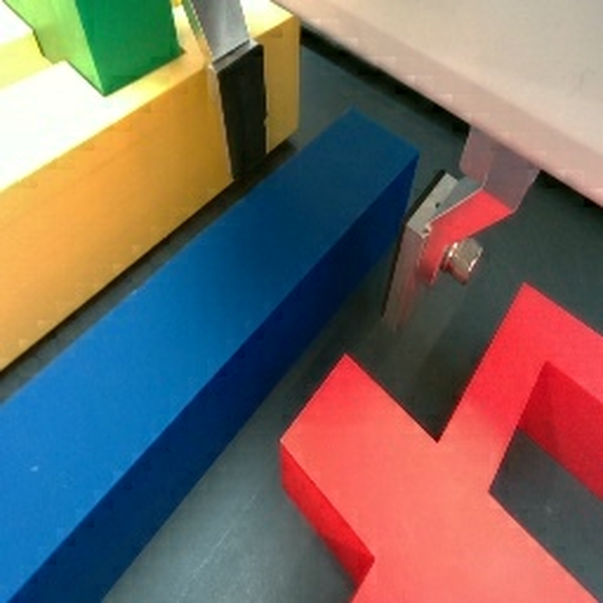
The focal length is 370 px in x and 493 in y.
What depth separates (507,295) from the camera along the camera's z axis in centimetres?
16.7

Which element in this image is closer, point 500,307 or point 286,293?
point 286,293

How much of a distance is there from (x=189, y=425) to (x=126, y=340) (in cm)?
2.7

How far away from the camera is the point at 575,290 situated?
169 millimetres

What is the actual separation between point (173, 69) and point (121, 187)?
0.141 ft

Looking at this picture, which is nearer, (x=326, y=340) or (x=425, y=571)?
(x=425, y=571)

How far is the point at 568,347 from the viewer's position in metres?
0.119

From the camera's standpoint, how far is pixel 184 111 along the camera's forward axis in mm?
155

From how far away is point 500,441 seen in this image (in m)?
0.103

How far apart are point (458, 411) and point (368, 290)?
0.222ft

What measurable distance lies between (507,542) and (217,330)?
0.088 meters

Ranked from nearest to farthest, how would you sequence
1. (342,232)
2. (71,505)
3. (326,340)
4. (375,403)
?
(71,505) → (375,403) → (342,232) → (326,340)

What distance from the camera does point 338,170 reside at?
14.9 cm

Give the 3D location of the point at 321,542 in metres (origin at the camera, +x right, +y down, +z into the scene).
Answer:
(0.009, 0.059, 0.118)

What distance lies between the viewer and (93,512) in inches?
3.45

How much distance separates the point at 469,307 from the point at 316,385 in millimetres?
76

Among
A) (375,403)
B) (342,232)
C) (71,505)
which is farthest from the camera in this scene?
(342,232)

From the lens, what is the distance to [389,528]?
0.092m

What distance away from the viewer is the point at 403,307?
0.132m

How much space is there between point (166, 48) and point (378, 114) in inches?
5.39

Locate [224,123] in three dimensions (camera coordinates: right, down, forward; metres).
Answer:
(-0.031, -0.058, 0.160)

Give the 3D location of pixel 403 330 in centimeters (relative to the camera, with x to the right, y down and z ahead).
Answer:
(4.7, 1.0, 15.7)
